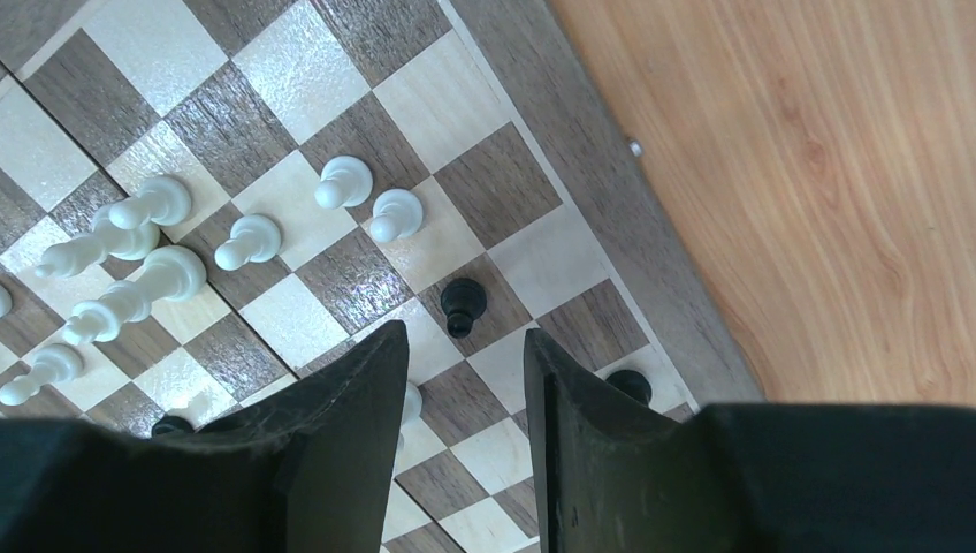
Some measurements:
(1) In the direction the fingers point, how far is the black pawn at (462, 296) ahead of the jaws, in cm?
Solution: 1.7
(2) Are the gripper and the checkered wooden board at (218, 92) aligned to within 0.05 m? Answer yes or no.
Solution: No.
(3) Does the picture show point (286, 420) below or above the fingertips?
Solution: Below.
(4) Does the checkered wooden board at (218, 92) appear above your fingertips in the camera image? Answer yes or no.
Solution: Yes.
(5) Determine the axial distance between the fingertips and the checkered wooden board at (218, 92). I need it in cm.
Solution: 5.5
